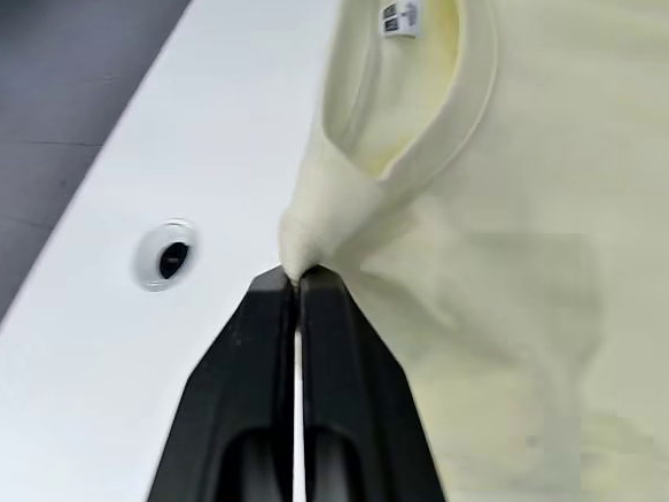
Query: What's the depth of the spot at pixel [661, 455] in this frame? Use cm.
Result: 12.5 cm.
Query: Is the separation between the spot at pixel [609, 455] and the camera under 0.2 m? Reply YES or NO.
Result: YES.
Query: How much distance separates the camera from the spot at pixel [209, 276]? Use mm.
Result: 250 mm.
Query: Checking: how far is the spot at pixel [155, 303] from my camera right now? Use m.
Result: 0.254 m.
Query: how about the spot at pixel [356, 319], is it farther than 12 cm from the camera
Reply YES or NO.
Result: NO.
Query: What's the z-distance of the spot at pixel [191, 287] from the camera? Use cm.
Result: 25.0 cm.
